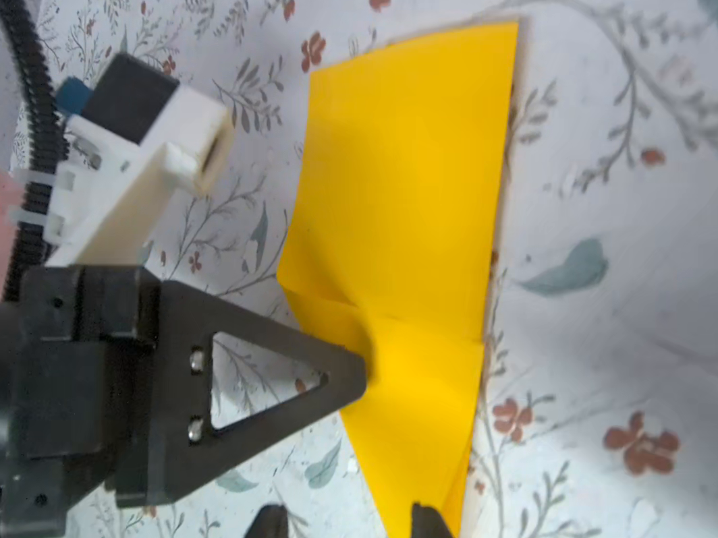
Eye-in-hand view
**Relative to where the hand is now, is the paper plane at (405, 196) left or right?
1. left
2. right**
2

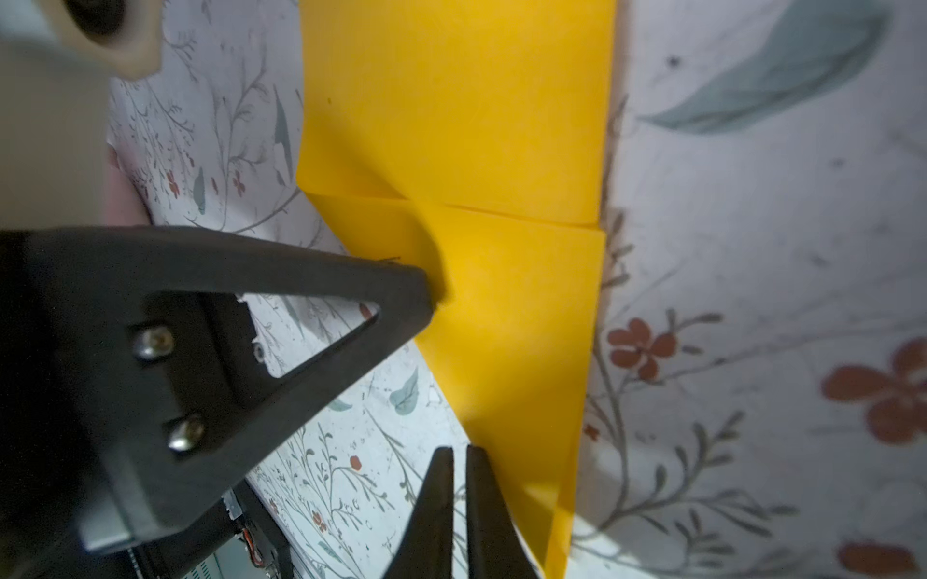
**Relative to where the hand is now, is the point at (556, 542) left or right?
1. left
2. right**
2

